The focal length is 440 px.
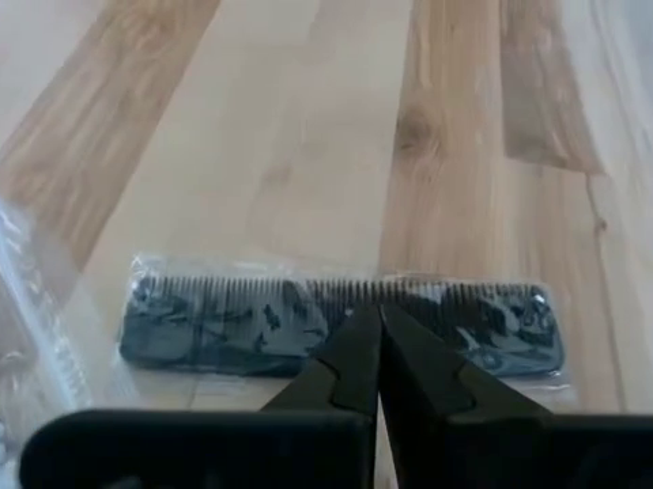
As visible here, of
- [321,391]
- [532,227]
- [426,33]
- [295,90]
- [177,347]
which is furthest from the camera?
[426,33]

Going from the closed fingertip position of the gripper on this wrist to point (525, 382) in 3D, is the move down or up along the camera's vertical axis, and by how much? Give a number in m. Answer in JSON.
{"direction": "down", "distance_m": 0.020}

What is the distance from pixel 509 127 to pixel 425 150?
0.04 m

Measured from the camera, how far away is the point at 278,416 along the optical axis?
0.119 ft

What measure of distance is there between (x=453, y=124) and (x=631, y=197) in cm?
7.1

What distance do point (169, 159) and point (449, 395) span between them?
0.418 feet

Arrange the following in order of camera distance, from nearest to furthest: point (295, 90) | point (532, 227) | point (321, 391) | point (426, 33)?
1. point (321, 391)
2. point (532, 227)
3. point (295, 90)
4. point (426, 33)

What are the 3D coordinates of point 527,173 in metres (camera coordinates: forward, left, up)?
(0.162, -0.075, 0.027)

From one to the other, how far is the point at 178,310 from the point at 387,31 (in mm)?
152

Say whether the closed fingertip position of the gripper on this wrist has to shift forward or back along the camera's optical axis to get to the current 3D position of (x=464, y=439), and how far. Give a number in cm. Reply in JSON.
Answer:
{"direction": "back", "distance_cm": 5.7}

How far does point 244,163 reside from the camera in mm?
155

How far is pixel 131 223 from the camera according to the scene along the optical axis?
0.14 metres

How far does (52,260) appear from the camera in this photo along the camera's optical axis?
131 millimetres

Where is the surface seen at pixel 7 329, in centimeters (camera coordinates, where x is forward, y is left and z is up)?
(11.8, 8.4, -2.3)

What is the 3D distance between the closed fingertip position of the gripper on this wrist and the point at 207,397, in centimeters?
4.9

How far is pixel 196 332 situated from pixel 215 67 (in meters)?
0.11

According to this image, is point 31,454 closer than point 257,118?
Yes

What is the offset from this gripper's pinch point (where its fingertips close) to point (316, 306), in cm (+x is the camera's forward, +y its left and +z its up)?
(2.0, 1.6, 0.1)

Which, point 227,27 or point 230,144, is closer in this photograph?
point 230,144

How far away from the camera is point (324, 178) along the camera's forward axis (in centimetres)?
15.4

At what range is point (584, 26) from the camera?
0.21m

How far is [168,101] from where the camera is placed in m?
0.17

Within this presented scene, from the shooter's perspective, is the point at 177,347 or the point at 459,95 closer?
the point at 177,347

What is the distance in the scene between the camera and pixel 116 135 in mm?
158

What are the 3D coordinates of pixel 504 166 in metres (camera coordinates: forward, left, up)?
(0.163, -0.066, 0.029)

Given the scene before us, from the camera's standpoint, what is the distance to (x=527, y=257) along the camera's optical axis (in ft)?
0.47
